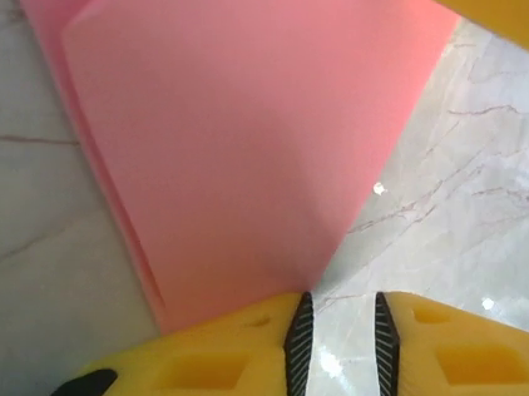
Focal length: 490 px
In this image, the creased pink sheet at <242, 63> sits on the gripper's left.
